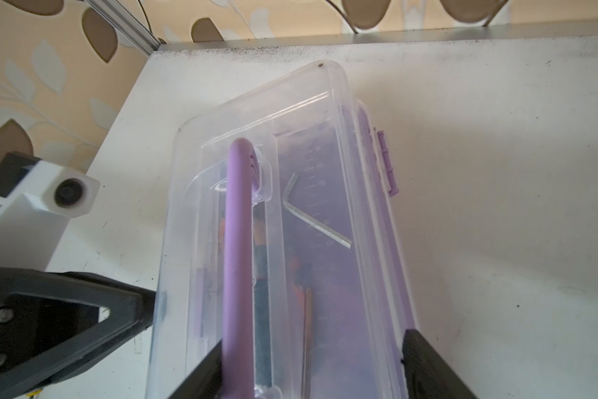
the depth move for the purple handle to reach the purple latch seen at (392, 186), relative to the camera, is farther
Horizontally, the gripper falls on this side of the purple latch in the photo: left
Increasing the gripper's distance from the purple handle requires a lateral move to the right.
